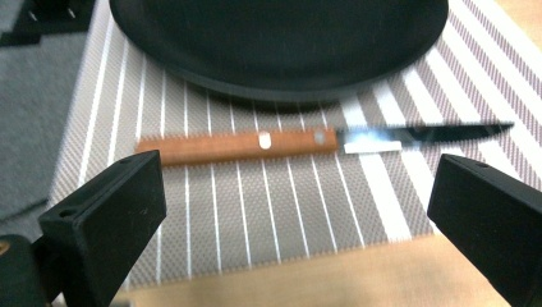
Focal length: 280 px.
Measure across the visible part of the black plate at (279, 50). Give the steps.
Actual size ≈ 14.6 cm
Edge pixels: (145, 51), (425, 51)
Size in the image = 425 − 145 = 280 px
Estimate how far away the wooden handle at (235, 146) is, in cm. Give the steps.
Actual size ≈ 1.2 cm
Edge pixels: (235, 134), (237, 159)
Size in the image = √((237 − 235)² + (159 − 134)²) = 25 px
Distance = focal length × actual size ÷ size in the image = 280 × 1.2 ÷ 25 = 13.4 cm
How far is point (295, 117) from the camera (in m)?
0.158
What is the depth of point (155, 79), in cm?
16.9
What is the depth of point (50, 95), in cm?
92.9
